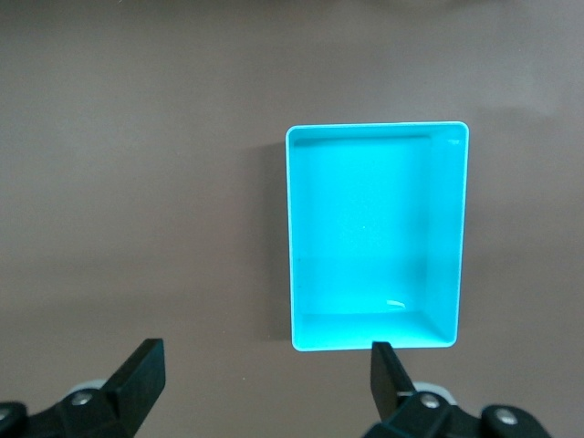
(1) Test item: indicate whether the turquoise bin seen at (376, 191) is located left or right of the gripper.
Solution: right
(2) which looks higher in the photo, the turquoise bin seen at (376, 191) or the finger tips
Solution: the turquoise bin seen at (376, 191)
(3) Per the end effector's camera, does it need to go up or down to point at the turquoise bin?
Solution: up
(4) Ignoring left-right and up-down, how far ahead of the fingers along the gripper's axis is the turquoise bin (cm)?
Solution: about 41.6 cm
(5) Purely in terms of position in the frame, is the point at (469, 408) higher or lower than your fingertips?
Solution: lower
